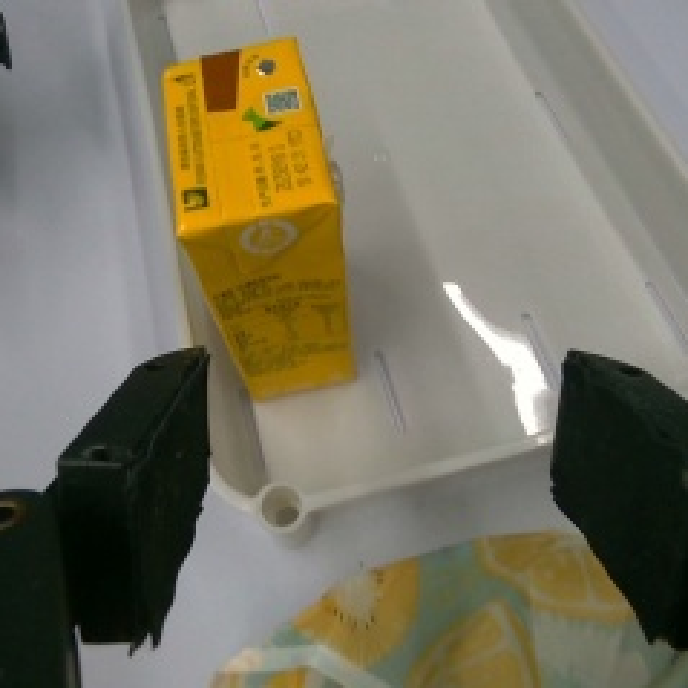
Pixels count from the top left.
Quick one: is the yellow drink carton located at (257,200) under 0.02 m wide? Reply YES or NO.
NO

